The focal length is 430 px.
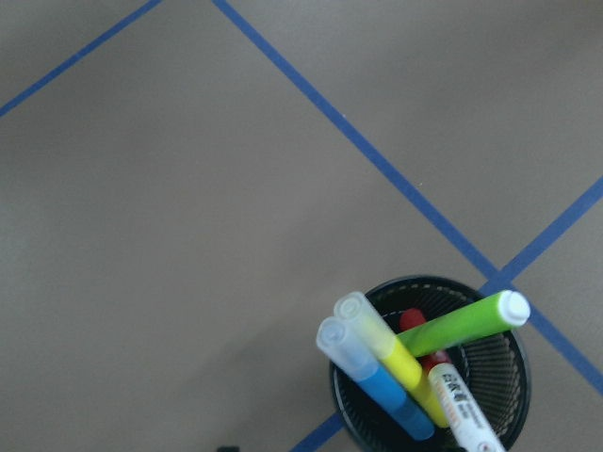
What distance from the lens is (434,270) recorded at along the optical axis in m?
0.31

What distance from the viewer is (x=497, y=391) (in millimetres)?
238

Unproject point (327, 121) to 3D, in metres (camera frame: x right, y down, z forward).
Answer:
(0.021, -0.085, 0.357)

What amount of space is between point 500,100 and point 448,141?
0.178 ft

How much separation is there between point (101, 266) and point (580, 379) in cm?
34.9

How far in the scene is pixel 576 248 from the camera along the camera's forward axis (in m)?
0.30

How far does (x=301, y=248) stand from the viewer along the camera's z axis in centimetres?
32.7

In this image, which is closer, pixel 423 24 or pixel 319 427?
pixel 319 427

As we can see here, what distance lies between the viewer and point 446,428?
0.769ft

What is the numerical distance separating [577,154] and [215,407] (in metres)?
0.32

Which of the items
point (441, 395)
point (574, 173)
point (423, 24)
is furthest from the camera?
point (423, 24)

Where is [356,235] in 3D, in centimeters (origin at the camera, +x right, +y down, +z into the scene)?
(4.1, 0.9, 32.4)

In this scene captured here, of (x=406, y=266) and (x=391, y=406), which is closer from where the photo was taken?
(x=391, y=406)

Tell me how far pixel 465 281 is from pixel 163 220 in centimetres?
23.4

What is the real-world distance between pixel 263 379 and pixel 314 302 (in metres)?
0.06

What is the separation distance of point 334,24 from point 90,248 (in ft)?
0.93

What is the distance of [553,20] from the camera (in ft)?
1.17

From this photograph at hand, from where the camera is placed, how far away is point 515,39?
14.02 inches

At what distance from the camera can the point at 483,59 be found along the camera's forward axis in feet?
1.16

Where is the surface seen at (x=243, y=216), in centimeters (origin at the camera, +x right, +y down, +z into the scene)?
(-4.6, -0.7, 34.1)

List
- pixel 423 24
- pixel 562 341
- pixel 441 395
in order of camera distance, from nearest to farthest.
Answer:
pixel 441 395, pixel 562 341, pixel 423 24

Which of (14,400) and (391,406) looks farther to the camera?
(14,400)

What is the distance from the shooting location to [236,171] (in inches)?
13.93
